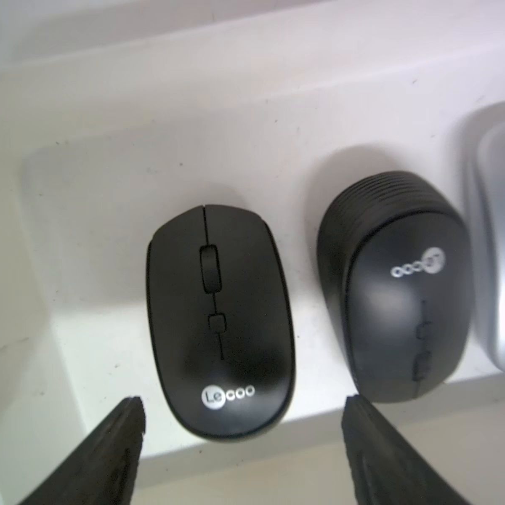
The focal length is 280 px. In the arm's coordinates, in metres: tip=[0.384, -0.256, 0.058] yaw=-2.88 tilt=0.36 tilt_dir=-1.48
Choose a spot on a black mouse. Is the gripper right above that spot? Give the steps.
Black mouse: pixel (219, 323)
Spot straight below the gripper: (244, 378)
Offset right in the picture ≈ -0.010 m
Offset up in the picture ≈ 0.021 m
Picture right, in the arm's axes = (cos(yaw), sin(yaw)) = (cos(-2.88), sin(-2.88)) = (-0.966, -0.259)
Picture up, in the arm's axes = (-sin(yaw), cos(yaw)) = (0.259, -0.966)
Move = offset right × picture right + offset up × picture up = -0.010 × (-0.966, -0.259) + 0.021 × (0.259, -0.966) = (0.015, -0.018) m
New position = tip + move = (0.384, -0.256) + (0.015, -0.018) = (0.399, -0.274) m
Length of the move = √(0.015² + (-0.018)²) = 0.023 m
Lined up (within 0.02 m)? 0.023 ≥ 0.02, so no
